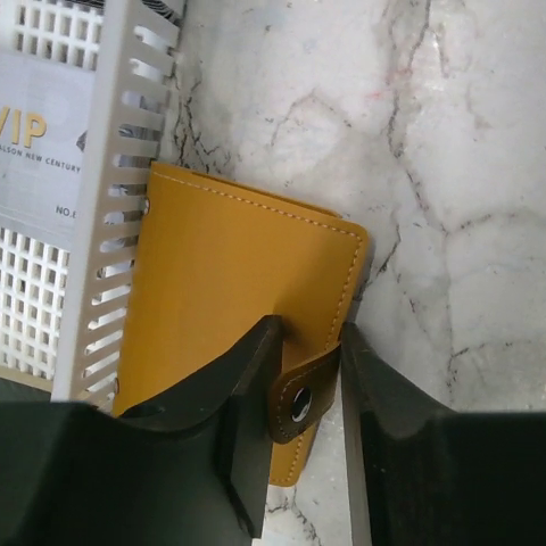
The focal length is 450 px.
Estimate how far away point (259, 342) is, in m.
0.12
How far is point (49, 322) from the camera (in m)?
0.20
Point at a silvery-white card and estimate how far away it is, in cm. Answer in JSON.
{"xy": [24, 105], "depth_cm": 17.6}
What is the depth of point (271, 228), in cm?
14.9
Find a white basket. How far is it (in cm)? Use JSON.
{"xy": [19, 281], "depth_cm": 19.4}
